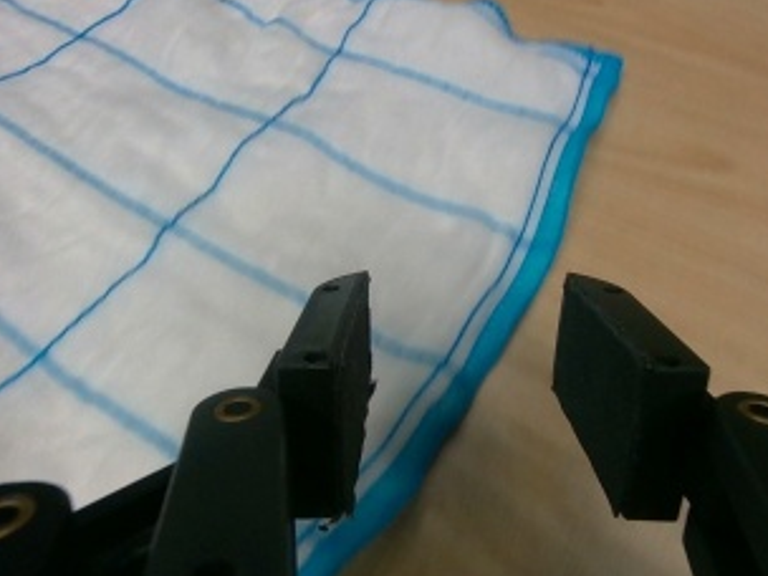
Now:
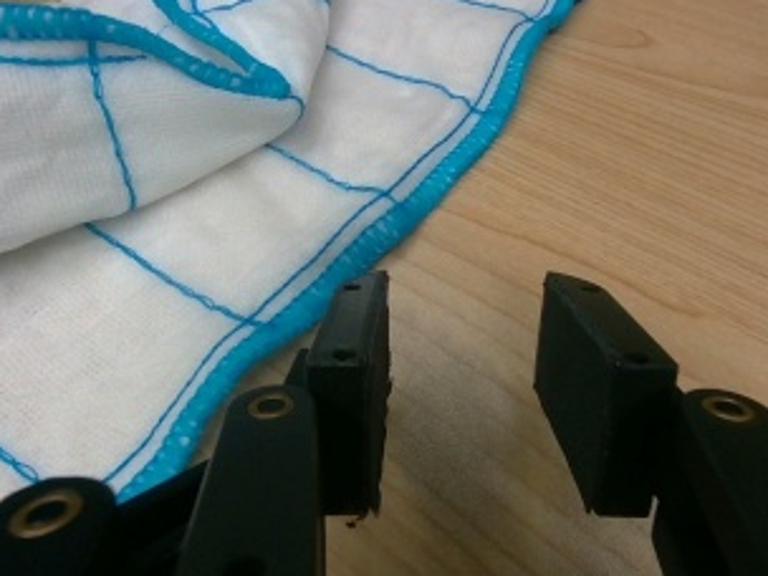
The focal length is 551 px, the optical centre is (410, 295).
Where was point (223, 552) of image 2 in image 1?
on the gripper
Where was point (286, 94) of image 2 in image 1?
moved
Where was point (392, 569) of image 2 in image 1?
out of view
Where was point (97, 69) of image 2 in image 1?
moved
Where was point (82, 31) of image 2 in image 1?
moved
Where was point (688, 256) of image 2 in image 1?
hidden
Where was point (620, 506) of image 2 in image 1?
on the gripper
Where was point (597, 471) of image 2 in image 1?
on the gripper
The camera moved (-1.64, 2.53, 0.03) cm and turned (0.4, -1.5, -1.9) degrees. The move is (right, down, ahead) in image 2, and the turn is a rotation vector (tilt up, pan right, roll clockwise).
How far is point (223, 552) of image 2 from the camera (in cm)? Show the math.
In image 1: it moves with the camera, so can't triangulate
Estimated depth ≈ 4.7 cm
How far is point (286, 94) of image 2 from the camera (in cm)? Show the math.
In image 1: it moved, so can't triangulate
Estimated depth ≈ 14.6 cm
